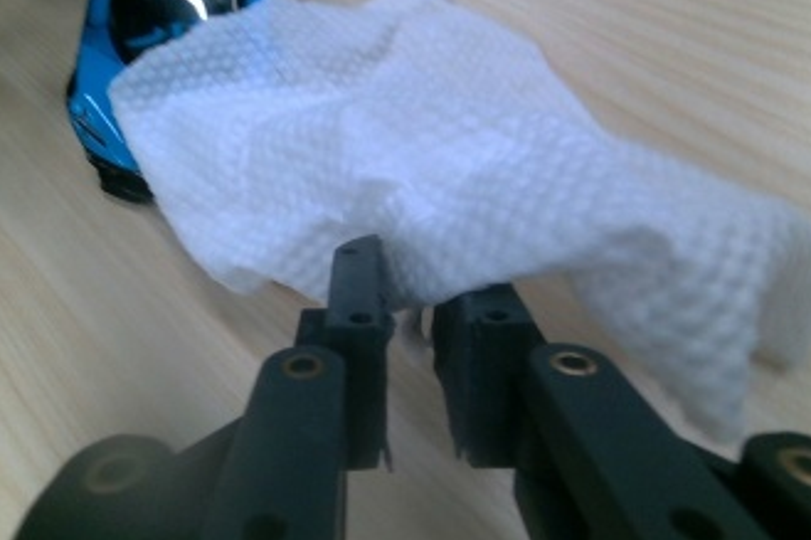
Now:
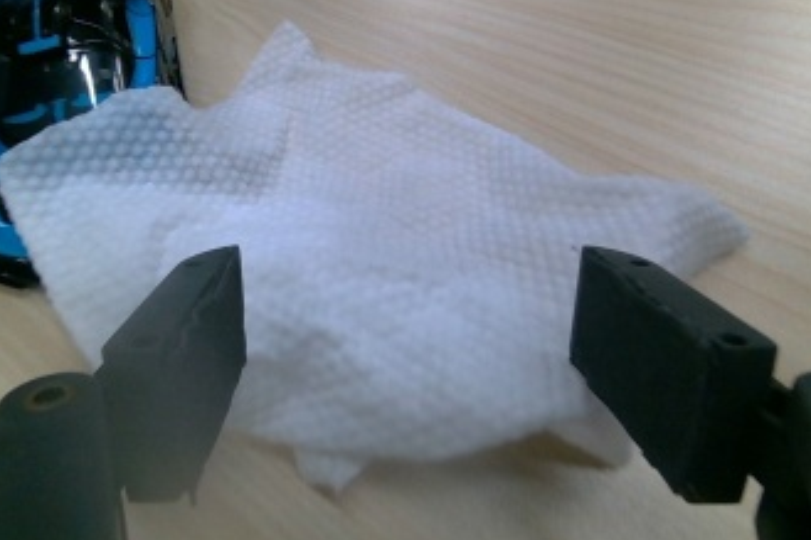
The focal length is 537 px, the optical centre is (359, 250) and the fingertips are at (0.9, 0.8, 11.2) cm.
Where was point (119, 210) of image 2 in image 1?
[213, 120]
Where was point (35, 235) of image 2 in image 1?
[143, 149]
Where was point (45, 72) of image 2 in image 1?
out of view
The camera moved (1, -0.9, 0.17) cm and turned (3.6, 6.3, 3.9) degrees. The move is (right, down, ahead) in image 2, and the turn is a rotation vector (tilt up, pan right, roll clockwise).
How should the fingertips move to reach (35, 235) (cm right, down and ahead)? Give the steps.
Match in image 1: (143, 149)
Lens distortion: small
Without the rotation = (143, 149) rotated by (-3.6, -6.3, -3.9) degrees = (68, 197)
Parallax in y = 197 - 235 = -38 px
Pixels from centre = 197 - 250 = -53 px
Depth = (focal length * move down - pixels from centre * move ahead) / parallax = (537 * (-0.9) - (-53) * 0.17) / (-38) = (-483.3 - (-9.01)) / (-38) = -474.29 / (-38) = 12.5 cm
Right of the camera = (x - centre x) * depth / focal length = (35 - 359) * 12.5 / 537 = -7.5 cm
Down from the camera = (y - centre y) * depth / focal length = (235 - 250) * 12.5 / 537 = -0.3 cm
Offset = (right, down, depth) - fingertips = (-7.5, -0.3, 12.5) - (0.9, 0.8, 11.2) = (-8.4, -1.1, 1.3) cm
Would the fingertips close on that exact spot? no
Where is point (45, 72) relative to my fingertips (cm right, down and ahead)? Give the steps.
Match in image 1: out of view, so can't triangulate
Depth ≈ 15.3 cm
Right of the camera ≈ -9.1 cm
Down from the camera ≈ -5.1 cm
Offset = (right, down, depth) - fingertips = (-9.1, -5.1, 15.3) - (0.9, 0.8, 11.2) = (-10.0, -5.9, 4.1) cm
Would the fingertips close on that exact spot? no
